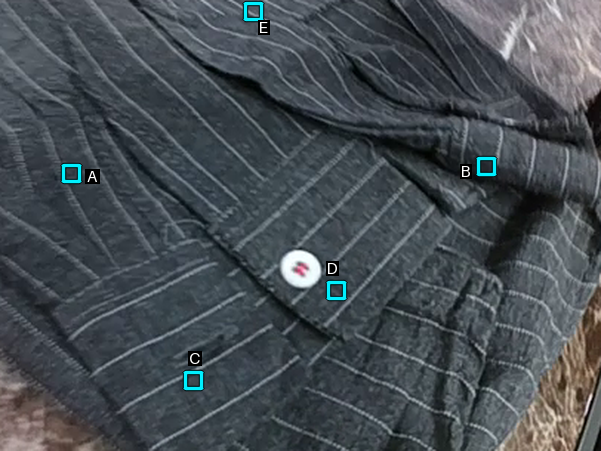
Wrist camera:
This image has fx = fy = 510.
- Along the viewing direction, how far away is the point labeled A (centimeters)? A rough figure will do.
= 14
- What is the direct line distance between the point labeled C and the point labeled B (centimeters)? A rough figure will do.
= 12
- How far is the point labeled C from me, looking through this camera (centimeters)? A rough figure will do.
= 12
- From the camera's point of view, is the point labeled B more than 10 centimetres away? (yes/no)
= Yes
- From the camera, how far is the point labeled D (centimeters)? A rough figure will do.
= 14
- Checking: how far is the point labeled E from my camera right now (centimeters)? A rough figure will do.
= 19
